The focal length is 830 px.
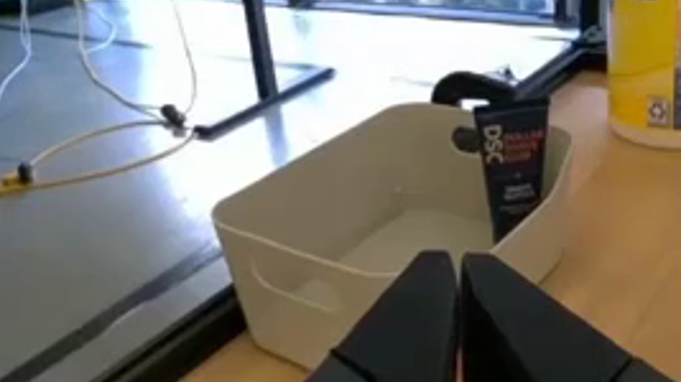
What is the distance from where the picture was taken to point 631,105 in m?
0.64

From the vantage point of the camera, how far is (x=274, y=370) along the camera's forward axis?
456mm

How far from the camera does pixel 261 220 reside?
0.48 metres

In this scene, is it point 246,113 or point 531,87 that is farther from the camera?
point 246,113

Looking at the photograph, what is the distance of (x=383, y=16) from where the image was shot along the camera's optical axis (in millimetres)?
4037

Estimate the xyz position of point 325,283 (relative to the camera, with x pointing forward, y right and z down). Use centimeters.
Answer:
(41.7, -0.7, 4.6)

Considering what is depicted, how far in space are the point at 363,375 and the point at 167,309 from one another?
80.31 inches

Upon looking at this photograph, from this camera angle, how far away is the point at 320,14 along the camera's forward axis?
4.26 m

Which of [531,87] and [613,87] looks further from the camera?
[531,87]

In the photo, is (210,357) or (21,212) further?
(21,212)

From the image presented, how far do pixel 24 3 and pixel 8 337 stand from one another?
3.27 meters

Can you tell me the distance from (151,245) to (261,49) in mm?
1092

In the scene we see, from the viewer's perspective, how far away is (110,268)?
2260 mm

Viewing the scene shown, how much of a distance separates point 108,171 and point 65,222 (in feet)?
1.11

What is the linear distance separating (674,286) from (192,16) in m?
4.14

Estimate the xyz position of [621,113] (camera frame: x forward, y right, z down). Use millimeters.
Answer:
(653, 226, -63)

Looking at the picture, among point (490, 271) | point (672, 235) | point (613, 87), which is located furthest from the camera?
point (613, 87)

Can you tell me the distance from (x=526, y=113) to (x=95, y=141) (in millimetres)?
2801

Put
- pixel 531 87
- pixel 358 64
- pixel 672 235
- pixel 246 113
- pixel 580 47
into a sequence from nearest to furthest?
pixel 672 235
pixel 531 87
pixel 580 47
pixel 246 113
pixel 358 64

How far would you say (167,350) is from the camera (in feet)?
1.50

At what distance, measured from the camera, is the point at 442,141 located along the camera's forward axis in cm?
56.1

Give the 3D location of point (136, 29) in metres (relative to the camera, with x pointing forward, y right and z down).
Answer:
(4.421, -1.089, -0.870)

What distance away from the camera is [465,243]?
0.55 metres
